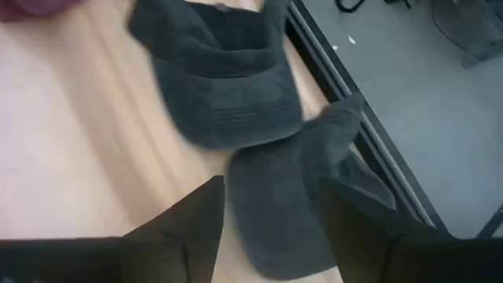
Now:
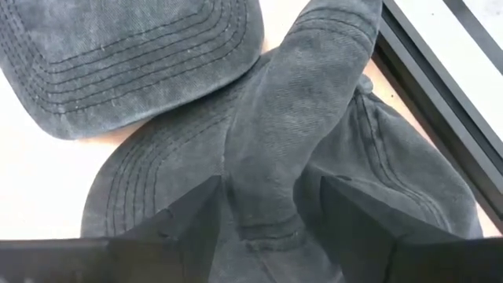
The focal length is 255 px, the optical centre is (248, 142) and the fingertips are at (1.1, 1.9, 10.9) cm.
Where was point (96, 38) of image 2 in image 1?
[241, 102]
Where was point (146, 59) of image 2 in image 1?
[265, 116]
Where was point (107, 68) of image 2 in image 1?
[244, 117]
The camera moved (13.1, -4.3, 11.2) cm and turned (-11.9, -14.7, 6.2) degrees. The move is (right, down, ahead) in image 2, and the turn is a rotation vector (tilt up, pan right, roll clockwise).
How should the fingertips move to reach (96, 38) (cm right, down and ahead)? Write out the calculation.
Match in image 1: (241, 102)
Lens distortion: small
With the camera's turn undone = (241, 102) rotated by (11.9, 14.7, -6.2) degrees = (301, 40)
Parallax in x = 301 − 96 = 205 px
Pixels from centre = 301 − 248 = 53 px
Depth = (focal length × move right − pixels from centre × move ahead) / parallax = (255 × 13.1 − 53 × 11.2) / 205 = (3340.5 − 593.6) / 205 = 2746.9 / 205 = 13.4 cm
Right of the camera ≈ -8.1 cm
Down from the camera ≈ -5.6 cm
Offset = (right, down, depth) − fingertips = (-8.1, -5.6, 13.4) − (1.1, 1.9, 10.9) = (-9.2, -7.5, 2.5) cm
If I closed now, would that point be between the fingertips? no
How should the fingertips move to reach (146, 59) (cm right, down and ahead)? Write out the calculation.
Match in image 1: (265, 116)
Lens distortion: small
With the camera's turn undone = (265, 116) rotated by (11.9, 14.7, -6.2) degrees = (330, 52)
Parallax in x = 330 − 146 = 184 px
Pixels from centre = 330 − 248 = 82 px
Depth = (focal length × move right − pixels from centre × move ahead) / parallax = (255 × 13.1 − 82 × 11.2) / 184 = (3340.5 − 918.4) / 184 = 2422.1 / 184 = 13.2 cm
Right of the camera = (x − centre x) × depth / focal length = (146 − 248) × 13.2 / 255 = -5.3 cm
Down from the camera = (y − centre y) × depth / focal length = (59 − 142) × 13.2 / 255 = -4.3 cm
Offset = (right, down, depth) − fingertips = (-5.3, -4.3, 13.2) − (1.1, 1.9, 10.9) = (-6.4, -6.2, 2.3) cm
If I closed now, would that point be between the fingertips? no
